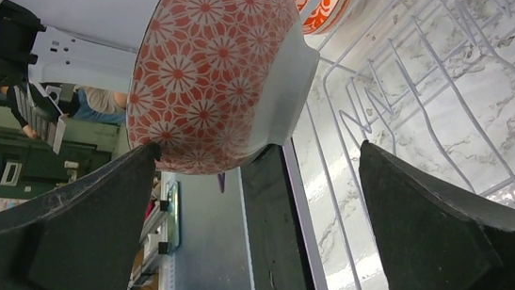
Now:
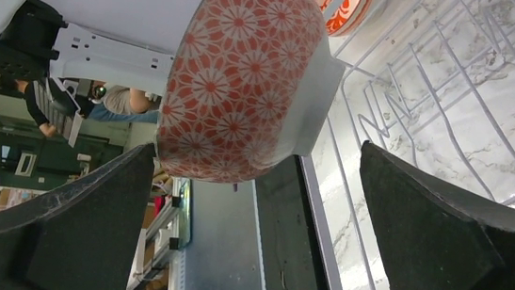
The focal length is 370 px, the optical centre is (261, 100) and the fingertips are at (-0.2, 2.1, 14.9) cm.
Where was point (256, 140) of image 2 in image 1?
[228, 128]
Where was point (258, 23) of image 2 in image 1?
[225, 8]
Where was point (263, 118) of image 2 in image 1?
[233, 104]
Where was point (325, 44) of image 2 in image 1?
[297, 30]
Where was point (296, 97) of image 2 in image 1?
[267, 83]
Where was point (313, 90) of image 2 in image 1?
[285, 76]
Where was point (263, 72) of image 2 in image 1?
[231, 58]
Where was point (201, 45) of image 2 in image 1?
[167, 31]
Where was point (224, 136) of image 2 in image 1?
[195, 125]
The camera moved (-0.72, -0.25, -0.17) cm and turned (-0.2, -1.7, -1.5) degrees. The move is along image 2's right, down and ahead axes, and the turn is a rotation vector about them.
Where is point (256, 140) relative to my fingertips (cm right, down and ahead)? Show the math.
In image 1: (228, 128)
Lens distortion: small
With the camera's turn undone = (228, 128) rotated by (0.2, 1.7, 1.5) degrees = (238, 126)
Parallax in x = 238 - 256 = -18 px
Pixels from centre = 238 - 261 = -23 px
Depth = (focal length · move right - pixels from centre · move ahead) / parallax = (370 · (-0.72) - (-23) · (-0.17)) / (-18) = (-266.4 - 3.91) / (-18) = -270.31 / (-18) = 15.0 cm
Right of the camera = (x - centre x) · depth / focal length = (256 - 261) · 15.0 / 370 = -0.2 cm
Down from the camera = (y - centre y) · depth / focal length = (140 - 100) · 15.0 / 370 = 1.6 cm
From the fingertips = (right, down, depth) - fingertips = (-0.2, 1.6, 15.0) - (-0.2, 2.1, 14.9) = (0.0, -0.5, 0.1) cm
Between the fingers? yes
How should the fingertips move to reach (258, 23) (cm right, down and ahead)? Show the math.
In image 1: (225, 8)
Lens distortion: small
With the camera's turn undone = (225, 8) rotated by (0.2, 1.7, 1.5) degrees = (238, 6)
Parallax in x = 238 - 258 = -20 px
Pixels from centre = 238 - 261 = -23 px
Depth = (focal length · move right - pixels from centre · move ahead) / parallax = (370 · (-0.72) - (-23) · (-0.17)) / (-20) = (-266.4 - 3.91) / (-20) = -270.31 / (-20) = 13.5 cm
Right of the camera = (x - centre x) · depth / focal length = (258 - 261) · 13.5 / 370 = -0.1 cm
Down from the camera = (y - centre y) · depth / focal length = (23 - 100) · 13.5 / 370 = -2.8 cm
From the fingertips = (right, down, depth) - fingertips = (-0.1, -2.8, 13.5) - (-0.2, 2.1, 14.9) = (0.1, -4.9, -1.4) cm
Between the fingers? no
